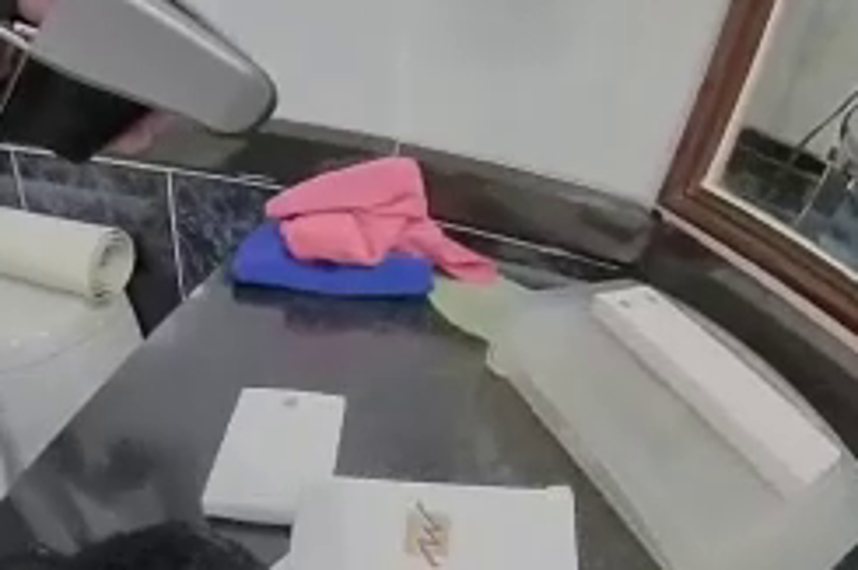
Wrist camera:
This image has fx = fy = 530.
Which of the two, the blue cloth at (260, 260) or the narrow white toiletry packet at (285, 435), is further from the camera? In this photo, of the blue cloth at (260, 260) and the narrow white toiletry packet at (285, 435), the more distant one is the blue cloth.
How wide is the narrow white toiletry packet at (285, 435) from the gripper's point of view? A grasp on the narrow white toiletry packet at (285, 435) requires a jaw opening of about 6.1 cm.
